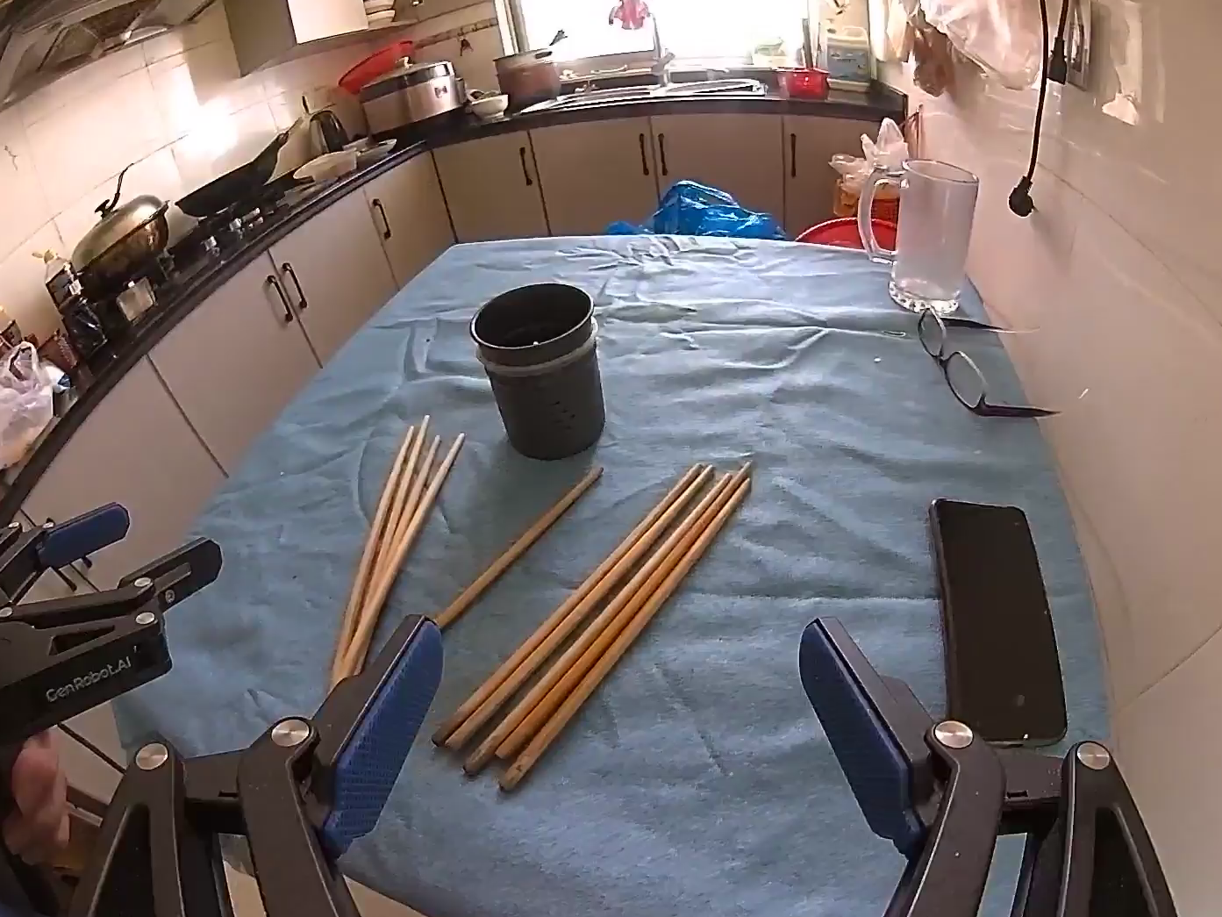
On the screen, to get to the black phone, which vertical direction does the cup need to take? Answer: down
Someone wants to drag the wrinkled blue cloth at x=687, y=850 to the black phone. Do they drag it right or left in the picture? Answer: right
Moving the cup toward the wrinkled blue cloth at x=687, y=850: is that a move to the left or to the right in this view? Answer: left
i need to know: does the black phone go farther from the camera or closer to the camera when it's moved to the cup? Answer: farther
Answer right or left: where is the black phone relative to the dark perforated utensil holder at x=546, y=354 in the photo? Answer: right
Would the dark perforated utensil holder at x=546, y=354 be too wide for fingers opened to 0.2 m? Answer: no
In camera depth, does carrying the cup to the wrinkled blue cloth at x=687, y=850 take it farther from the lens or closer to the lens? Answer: closer
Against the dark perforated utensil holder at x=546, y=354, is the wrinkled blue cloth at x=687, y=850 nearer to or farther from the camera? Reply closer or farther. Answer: closer
